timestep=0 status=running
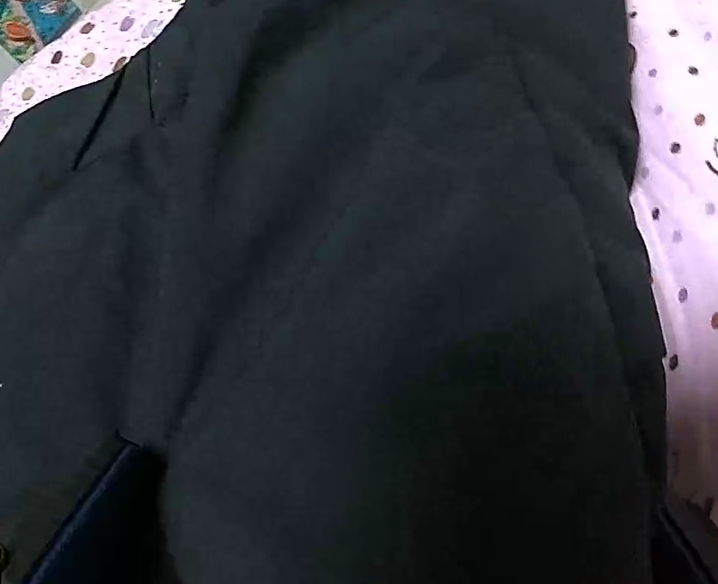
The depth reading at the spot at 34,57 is 16.9 inches.
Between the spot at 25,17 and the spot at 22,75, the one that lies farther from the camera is the spot at 25,17.
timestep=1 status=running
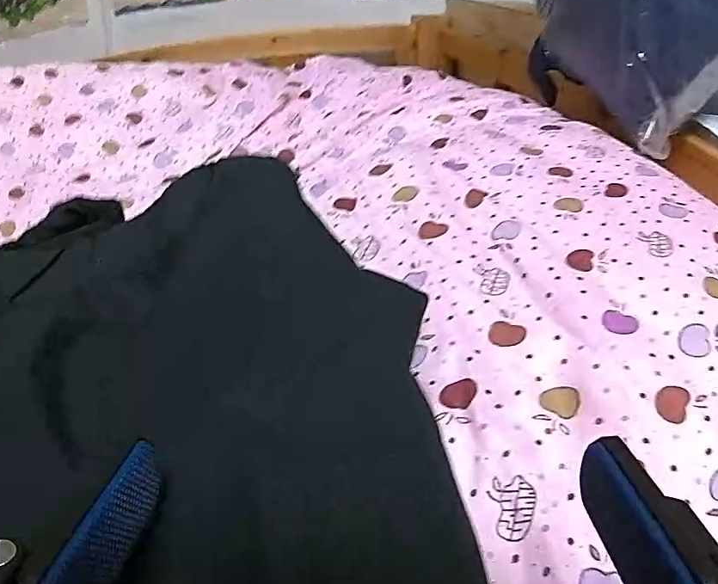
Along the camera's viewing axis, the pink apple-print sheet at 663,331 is 8.9 inches out.
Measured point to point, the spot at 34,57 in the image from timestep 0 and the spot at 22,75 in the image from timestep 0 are 0.9 inches apart.
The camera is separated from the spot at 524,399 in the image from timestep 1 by 8.7 inches.
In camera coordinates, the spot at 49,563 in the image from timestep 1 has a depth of 2.5 inches.
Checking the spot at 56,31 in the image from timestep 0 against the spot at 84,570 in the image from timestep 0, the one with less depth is the spot at 84,570 in the image from timestep 0.
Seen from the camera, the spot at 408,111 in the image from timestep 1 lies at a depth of 20.1 inches.
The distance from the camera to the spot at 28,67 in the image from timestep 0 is 16.9 inches.
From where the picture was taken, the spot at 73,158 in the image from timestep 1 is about 19.1 inches away.
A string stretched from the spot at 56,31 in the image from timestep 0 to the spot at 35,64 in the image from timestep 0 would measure 30.4 inches.
